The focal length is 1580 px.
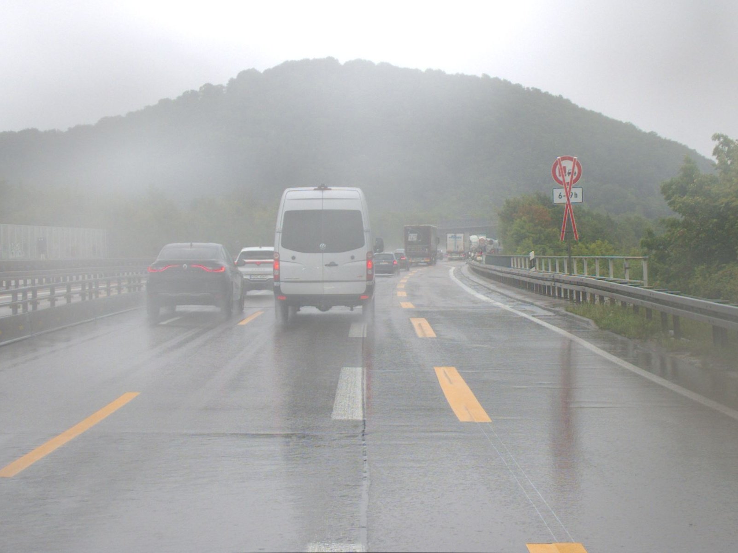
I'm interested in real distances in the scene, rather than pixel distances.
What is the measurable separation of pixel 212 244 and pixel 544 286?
11225mm

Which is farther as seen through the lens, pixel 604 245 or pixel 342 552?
pixel 604 245

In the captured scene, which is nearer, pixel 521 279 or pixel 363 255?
pixel 363 255

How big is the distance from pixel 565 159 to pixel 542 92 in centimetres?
170

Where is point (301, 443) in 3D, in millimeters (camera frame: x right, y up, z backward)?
(-1259, -3111, -29612)

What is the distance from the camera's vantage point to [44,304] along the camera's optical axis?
27029 mm

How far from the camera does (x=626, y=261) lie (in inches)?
1484

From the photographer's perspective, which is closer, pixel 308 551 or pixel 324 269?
pixel 308 551

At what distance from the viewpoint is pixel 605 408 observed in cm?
3797

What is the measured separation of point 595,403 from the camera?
125 feet

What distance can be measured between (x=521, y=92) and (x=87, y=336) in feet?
43.6

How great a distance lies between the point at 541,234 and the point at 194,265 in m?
9.76

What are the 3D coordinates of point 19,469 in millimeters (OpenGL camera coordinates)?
(-2402, -1317, -10843)

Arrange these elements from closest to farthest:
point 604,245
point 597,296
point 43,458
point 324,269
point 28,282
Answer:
point 43,458, point 28,282, point 324,269, point 597,296, point 604,245

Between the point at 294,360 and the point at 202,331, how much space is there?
11.0 ft

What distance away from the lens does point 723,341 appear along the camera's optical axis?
24.2 metres

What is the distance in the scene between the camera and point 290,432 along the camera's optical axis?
29.6 meters

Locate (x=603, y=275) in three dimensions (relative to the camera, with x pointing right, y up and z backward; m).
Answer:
(5.63, 0.03, -38.07)

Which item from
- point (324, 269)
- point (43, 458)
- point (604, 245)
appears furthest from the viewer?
point (604, 245)

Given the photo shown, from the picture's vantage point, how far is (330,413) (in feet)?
97.5

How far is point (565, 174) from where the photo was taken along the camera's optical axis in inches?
1489

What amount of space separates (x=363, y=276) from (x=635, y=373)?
34.7ft

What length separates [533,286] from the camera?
38219 millimetres
